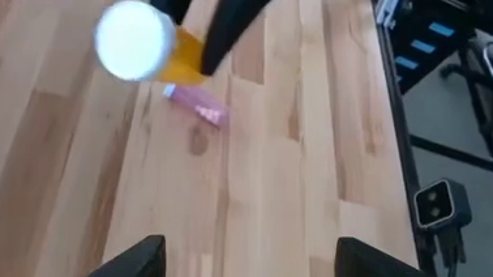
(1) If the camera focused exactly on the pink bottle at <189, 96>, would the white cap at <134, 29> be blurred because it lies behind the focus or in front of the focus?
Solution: In front of the focus.
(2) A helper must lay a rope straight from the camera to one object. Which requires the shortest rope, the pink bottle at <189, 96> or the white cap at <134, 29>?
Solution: The white cap.
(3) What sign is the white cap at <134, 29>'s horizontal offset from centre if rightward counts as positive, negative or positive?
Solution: Negative.
